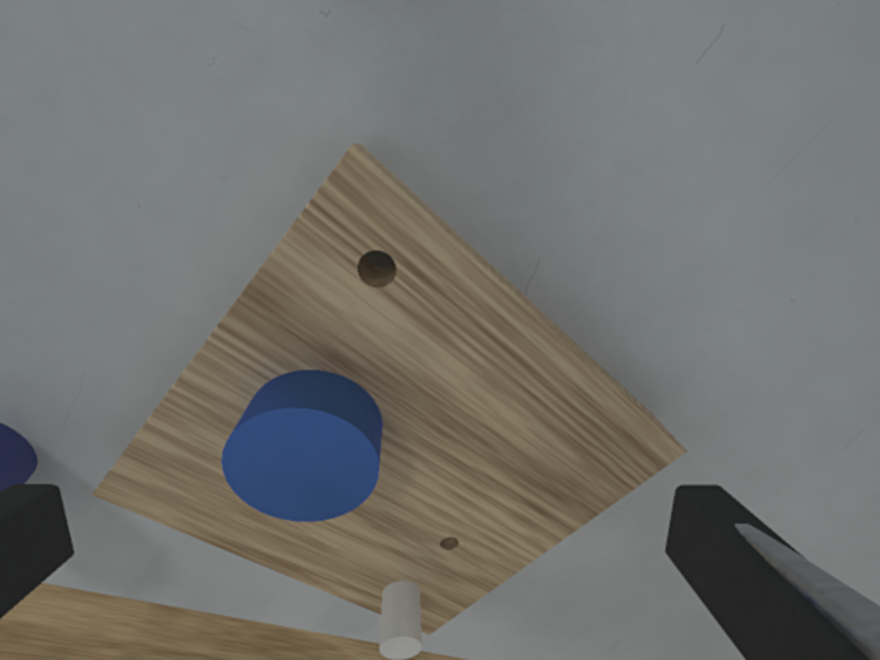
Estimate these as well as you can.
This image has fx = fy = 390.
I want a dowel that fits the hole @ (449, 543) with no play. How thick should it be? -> 1.0 cm
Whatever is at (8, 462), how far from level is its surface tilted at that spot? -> 82 deg
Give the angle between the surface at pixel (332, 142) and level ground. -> 0 deg
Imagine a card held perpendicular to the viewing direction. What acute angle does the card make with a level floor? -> 26 deg
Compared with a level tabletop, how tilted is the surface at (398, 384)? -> 0 deg
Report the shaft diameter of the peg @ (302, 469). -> 5.4 cm
